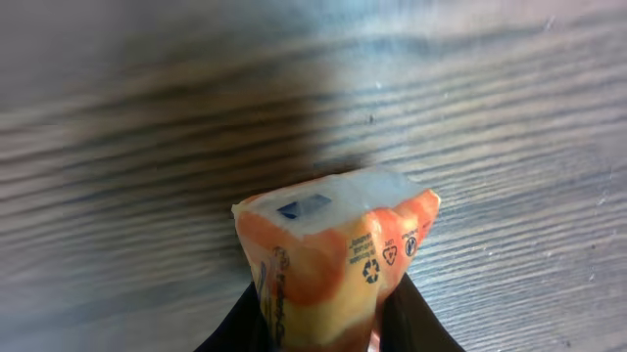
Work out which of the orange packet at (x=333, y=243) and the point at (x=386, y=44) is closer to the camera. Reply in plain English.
Of the orange packet at (x=333, y=243) and the point at (x=386, y=44), the shallower in depth is the orange packet at (x=333, y=243).

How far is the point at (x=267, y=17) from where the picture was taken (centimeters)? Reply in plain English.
In this image, the depth of the point at (x=267, y=17) is roughly 10cm.

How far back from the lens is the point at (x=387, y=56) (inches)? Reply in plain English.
The estimated depth of the point at (x=387, y=56) from the camera is 4in.

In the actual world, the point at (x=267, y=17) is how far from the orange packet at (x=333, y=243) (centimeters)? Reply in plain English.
The Euclidean distance from the point at (x=267, y=17) to the orange packet at (x=333, y=243) measures 7cm.

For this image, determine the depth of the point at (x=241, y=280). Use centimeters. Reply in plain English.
Measured from the camera, the point at (x=241, y=280) is 13cm away.

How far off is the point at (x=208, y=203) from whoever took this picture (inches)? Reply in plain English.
The z-distance from the camera to the point at (x=208, y=203) is 4in.

